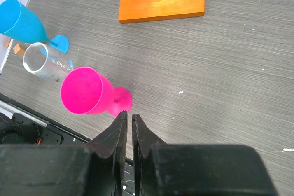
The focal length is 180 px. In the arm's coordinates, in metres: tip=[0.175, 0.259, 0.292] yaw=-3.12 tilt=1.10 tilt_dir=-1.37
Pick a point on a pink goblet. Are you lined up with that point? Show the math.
Pink goblet: at (82, 91)
Where the gripper would land if it went straight down: (171, 126)
Offset right in the image ≈ -0.153 m
Offset up in the image ≈ 0.065 m
Image right, in the arm's axes = (cos(yaw), sin(yaw)) = (cos(-3.12), sin(-3.12)) = (-1.000, -0.022)
Image up, in the arm's axes = (-sin(yaw), cos(yaw)) = (0.022, -1.000)
Move = offset right * image right + offset up * image up = -0.153 * (-1.000, -0.022) + 0.065 * (0.022, -1.000) = (0.154, -0.062) m
Target = tip + move = (0.175, 0.259) + (0.154, -0.062) = (0.329, 0.197) m
Distance to move = sqrt(0.154^2 + (-0.062)^2) = 0.166 m
Lined up (within 0.02 m)? 0.166 >= 0.02, so no
